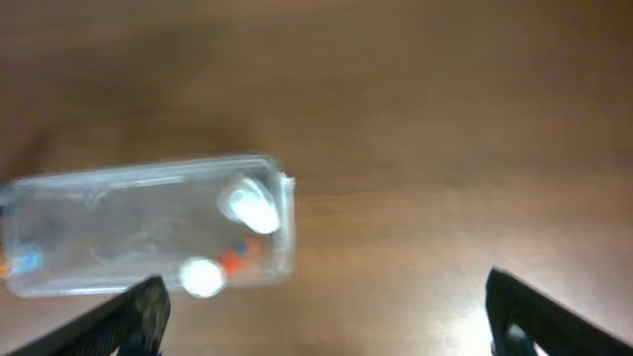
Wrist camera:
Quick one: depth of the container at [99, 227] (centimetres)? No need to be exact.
~45 centimetres
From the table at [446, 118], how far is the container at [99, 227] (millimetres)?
~499 millimetres
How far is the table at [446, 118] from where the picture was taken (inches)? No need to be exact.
~16 inches
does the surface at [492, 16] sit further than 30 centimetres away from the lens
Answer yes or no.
yes
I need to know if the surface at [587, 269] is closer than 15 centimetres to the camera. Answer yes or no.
no
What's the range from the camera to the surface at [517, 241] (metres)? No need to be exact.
~0.39 metres
